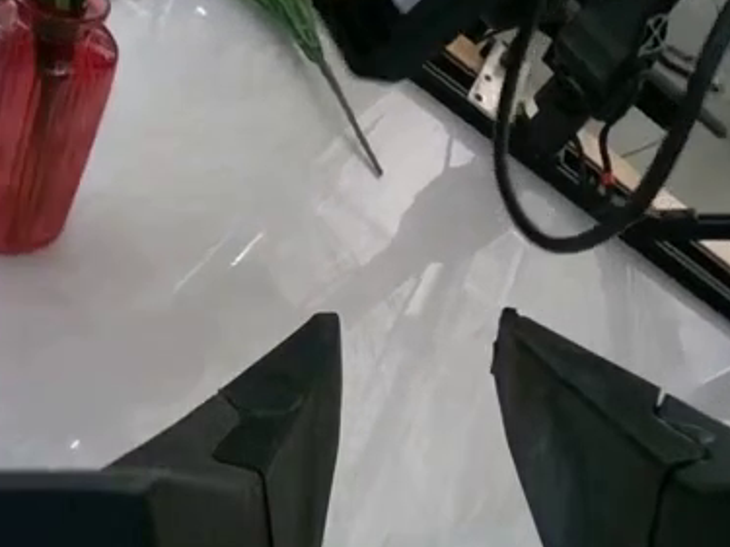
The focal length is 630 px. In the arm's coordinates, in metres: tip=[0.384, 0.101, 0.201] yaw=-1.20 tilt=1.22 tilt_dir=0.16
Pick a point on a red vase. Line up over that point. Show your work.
Red vase: at (41, 51)
Where the gripper would land: below the picture
Error right in the picture ≈ -0.102 m
Error up in the picture ≈ 0.146 m
Picture right, in the arm's axes = (cos(yaw), sin(yaw)) = (cos(-1.20), sin(-1.20)) = (0.362, -0.932)
Picture up, in the arm's axes = (-sin(yaw), cos(yaw)) = (0.932, 0.362)
Move = error right × picture right + error up × picture up = -0.102 × (0.362, -0.932) + 0.146 × (0.932, 0.362) = (0.099, 0.148) m
Goal = tip + move = (0.384, 0.101) + (0.099, 0.148) = (0.483, 0.249) m
Distance to move = √(0.099² + 0.148²) = 0.178 m
Lined up to begin with (within 0.02 m)? 0.178 ≥ 0.02, so no
